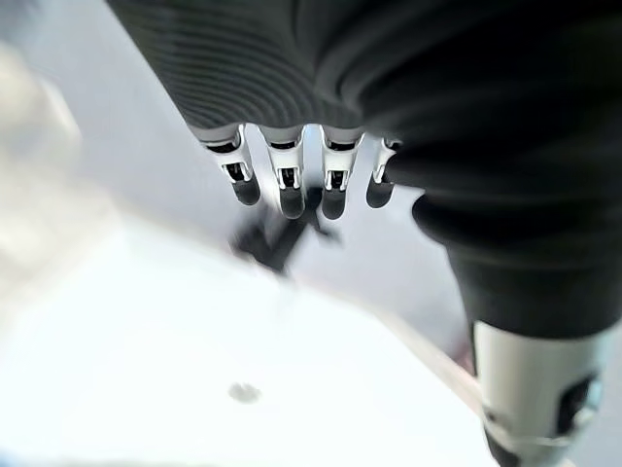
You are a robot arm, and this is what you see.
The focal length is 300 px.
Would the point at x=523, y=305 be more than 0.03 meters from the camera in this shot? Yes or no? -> Yes.
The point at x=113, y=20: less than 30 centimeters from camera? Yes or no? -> No.
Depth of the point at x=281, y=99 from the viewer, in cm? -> 7.9 centimeters.
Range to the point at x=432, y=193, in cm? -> 6.7 centimeters.
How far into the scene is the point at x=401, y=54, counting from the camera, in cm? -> 5.3 centimeters.
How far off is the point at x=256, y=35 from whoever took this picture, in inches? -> 2.4 inches.
